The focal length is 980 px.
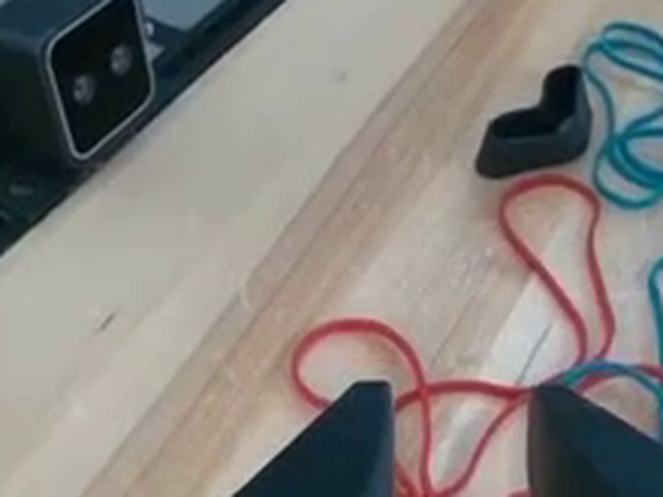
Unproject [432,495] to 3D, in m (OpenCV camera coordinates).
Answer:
(0.025, 0.061, 0.239)

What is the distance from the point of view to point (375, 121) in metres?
0.345

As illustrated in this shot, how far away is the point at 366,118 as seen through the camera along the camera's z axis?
346 millimetres

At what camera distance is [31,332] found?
0.902 feet

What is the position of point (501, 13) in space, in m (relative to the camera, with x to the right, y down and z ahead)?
(0.070, -0.095, 0.397)

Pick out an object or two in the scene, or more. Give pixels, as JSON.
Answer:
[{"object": "red bands", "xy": [441, 456]}]

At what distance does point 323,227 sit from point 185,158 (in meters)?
0.056

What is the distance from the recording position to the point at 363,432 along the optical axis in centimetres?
9.0

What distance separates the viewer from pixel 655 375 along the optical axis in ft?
0.873

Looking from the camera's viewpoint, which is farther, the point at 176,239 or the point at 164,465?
the point at 176,239

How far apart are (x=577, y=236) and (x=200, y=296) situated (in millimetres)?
118

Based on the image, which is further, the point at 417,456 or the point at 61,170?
the point at 61,170

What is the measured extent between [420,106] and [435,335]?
0.106 metres

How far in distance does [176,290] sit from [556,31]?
196 mm

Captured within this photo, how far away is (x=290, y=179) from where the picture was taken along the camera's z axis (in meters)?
0.323

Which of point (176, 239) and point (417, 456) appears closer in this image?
point (417, 456)

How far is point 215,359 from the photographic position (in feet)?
0.883

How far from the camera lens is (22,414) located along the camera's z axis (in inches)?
10.05
